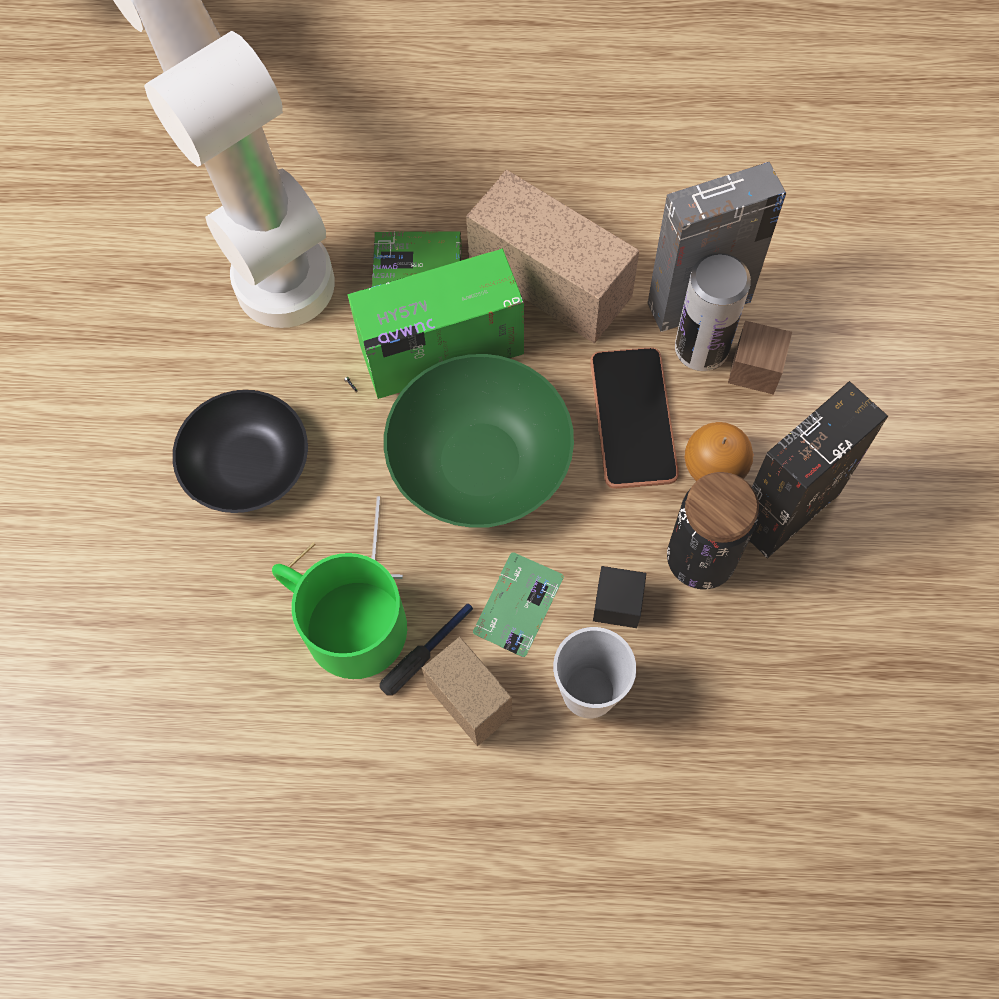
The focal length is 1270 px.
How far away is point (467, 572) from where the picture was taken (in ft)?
3.83

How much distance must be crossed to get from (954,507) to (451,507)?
0.47 meters

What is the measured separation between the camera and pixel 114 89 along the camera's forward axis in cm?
137.8

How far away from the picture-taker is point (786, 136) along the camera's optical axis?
134.1cm

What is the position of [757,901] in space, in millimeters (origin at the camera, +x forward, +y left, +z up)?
(1058, -214, -334)

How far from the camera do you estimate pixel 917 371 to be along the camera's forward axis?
4.057 ft

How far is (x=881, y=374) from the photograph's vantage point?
4.055ft

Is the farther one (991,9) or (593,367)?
(991,9)

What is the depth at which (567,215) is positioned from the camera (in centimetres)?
120.8

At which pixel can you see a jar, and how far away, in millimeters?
[712, 529], 1033 millimeters

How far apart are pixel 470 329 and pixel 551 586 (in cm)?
24.8

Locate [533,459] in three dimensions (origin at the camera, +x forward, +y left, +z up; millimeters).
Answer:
(1200, -32, 38)

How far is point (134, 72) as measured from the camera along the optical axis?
1.39 meters

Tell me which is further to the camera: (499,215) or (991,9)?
(991,9)

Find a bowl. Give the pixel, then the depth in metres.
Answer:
(240, 451), 1.212 metres

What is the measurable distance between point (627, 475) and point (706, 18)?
55.7 centimetres

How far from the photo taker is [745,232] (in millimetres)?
1134

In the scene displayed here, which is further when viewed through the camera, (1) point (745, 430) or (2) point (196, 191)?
(2) point (196, 191)

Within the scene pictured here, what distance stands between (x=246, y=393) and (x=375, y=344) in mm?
148
